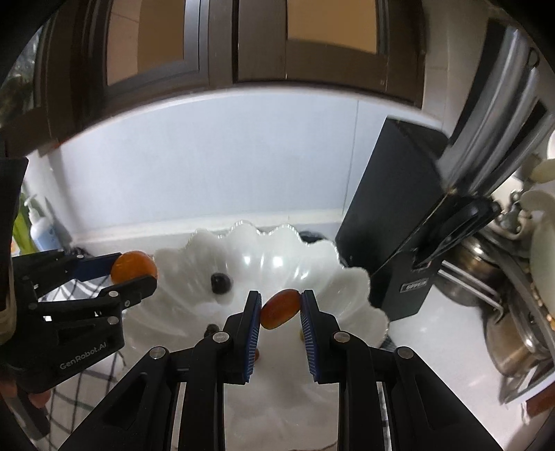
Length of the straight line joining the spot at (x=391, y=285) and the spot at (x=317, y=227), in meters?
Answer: 0.175 m
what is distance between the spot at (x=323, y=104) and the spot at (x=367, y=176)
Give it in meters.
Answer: 0.121 m
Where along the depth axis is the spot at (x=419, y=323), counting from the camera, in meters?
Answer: 0.239 m
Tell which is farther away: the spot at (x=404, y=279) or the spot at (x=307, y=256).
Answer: The spot at (x=307, y=256)
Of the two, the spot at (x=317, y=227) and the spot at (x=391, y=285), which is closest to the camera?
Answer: The spot at (x=391, y=285)
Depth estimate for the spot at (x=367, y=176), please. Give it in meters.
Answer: 0.227 m
